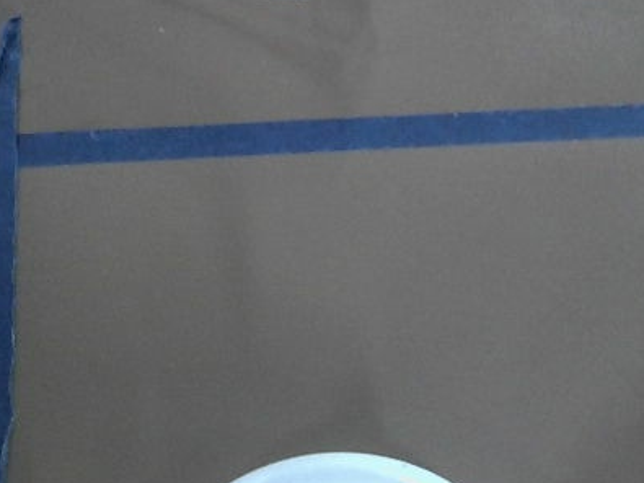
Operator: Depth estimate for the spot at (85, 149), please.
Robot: 20.7 cm
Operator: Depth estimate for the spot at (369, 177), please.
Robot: 21.0 cm
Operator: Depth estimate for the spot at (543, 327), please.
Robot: 20.7 cm
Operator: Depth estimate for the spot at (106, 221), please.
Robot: 20.4 cm
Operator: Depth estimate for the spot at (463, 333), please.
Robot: 20.5 cm
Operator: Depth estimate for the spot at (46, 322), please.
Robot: 20.0 cm
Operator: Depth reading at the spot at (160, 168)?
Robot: 20.7 cm
